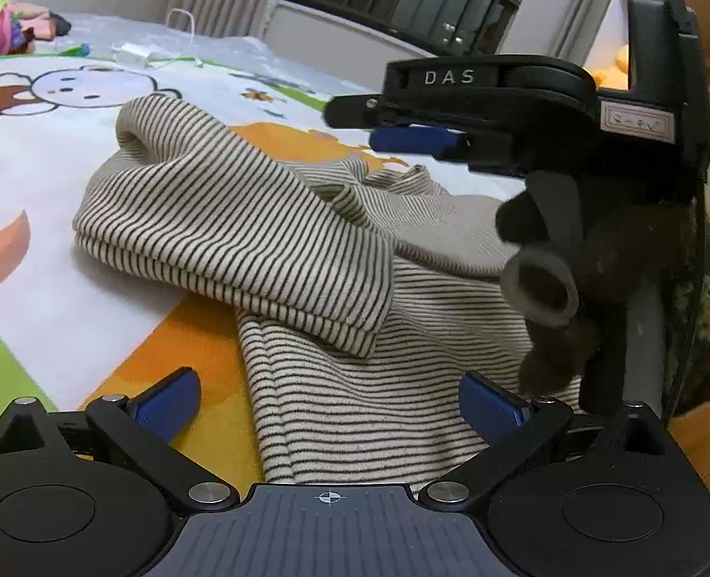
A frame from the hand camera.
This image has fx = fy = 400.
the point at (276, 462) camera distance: 125mm
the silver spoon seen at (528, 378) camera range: no silver spoon visible
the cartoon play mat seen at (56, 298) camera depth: 140mm
